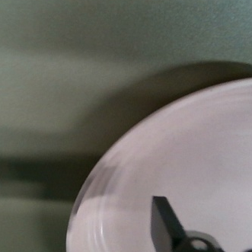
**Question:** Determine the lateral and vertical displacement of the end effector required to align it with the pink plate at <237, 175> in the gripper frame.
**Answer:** Right 10 centimeters, up 2 centimeters.

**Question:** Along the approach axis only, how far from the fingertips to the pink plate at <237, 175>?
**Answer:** 2 centimeters.

